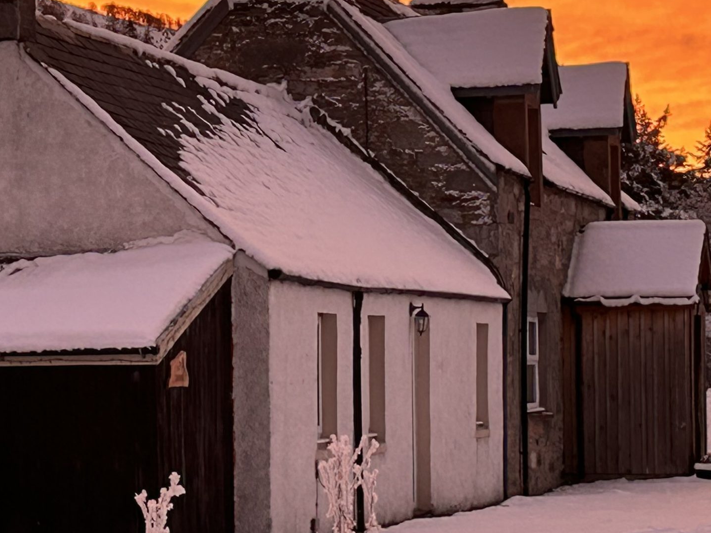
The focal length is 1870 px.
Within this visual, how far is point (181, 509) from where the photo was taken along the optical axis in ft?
53.0

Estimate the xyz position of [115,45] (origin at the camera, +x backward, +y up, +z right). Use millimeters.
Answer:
(-20391, 2425, -2637)

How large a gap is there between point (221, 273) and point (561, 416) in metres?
12.4

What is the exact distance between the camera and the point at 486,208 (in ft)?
82.3

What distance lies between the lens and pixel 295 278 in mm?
17400

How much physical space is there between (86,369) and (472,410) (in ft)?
29.4

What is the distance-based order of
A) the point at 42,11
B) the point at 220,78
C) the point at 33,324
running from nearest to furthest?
the point at 33,324, the point at 42,11, the point at 220,78

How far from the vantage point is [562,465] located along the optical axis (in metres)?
28.4

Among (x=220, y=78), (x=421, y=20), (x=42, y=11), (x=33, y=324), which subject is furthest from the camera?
(x=421, y=20)

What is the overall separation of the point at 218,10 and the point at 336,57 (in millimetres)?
1862

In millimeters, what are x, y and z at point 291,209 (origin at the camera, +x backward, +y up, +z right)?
(-19885, 607, -681)

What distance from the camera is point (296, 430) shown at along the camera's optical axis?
1802cm

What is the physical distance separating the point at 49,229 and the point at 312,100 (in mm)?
8640

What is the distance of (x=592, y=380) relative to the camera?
2874 centimetres

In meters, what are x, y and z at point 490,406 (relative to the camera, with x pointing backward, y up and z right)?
(-25.01, -1.84, 1.78)

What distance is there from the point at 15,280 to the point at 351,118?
933cm

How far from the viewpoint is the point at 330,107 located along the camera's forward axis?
25786 mm

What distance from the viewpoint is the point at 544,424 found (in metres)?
27.4

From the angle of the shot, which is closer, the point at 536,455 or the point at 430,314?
the point at 430,314

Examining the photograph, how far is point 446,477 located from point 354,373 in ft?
12.6

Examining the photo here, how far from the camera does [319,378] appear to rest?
62.2 feet

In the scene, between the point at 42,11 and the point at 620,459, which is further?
the point at 620,459

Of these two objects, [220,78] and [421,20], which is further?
[421,20]
